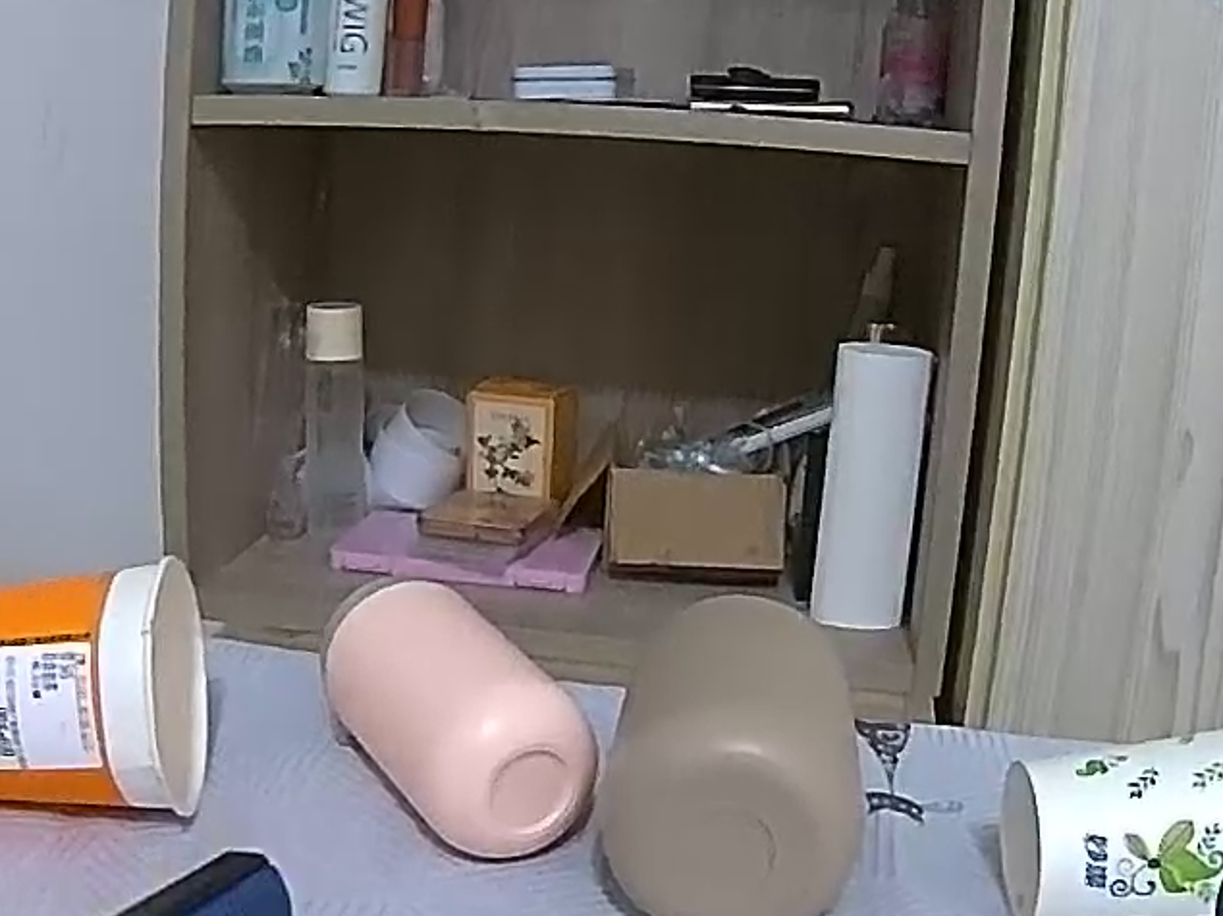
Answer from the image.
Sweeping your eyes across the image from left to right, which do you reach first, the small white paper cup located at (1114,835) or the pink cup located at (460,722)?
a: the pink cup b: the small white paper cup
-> a: the pink cup
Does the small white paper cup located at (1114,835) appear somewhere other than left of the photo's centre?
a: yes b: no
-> a: yes
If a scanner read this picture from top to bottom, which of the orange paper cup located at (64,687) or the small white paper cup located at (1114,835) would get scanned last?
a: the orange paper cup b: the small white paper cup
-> b: the small white paper cup
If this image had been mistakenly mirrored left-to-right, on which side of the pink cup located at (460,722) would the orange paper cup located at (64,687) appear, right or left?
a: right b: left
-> a: right
